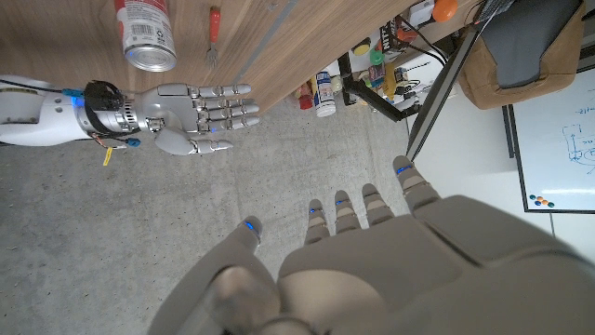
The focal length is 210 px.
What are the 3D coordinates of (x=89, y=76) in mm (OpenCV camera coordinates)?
(-491, -218, 484)

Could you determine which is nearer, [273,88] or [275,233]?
[273,88]

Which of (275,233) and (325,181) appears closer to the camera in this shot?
(275,233)

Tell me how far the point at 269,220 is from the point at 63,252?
711mm

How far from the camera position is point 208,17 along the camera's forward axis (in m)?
0.385

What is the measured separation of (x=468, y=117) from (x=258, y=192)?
1.829m

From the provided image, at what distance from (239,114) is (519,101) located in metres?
1.825

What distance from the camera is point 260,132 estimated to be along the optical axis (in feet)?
3.573

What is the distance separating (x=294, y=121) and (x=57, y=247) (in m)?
1.059

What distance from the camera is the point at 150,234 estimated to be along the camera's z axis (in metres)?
0.757

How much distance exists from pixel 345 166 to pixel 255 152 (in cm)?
70.7

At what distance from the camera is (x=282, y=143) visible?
3.820ft

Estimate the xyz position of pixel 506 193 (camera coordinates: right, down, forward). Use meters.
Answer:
(1.639, 0.112, 1.625)

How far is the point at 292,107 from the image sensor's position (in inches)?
48.70

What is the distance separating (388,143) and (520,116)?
2.785 ft

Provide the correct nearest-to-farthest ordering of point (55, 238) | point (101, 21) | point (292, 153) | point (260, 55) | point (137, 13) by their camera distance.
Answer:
point (137, 13) → point (101, 21) → point (260, 55) → point (55, 238) → point (292, 153)

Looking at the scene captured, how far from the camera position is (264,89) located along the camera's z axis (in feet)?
2.480

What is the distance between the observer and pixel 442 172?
1.955 metres

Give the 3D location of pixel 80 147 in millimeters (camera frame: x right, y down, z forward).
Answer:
(-710, -90, 671)

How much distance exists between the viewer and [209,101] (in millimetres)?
385

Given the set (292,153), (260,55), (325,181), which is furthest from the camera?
(325,181)

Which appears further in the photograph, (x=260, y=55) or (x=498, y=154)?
(x=498, y=154)

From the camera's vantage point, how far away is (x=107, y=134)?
1.142 feet
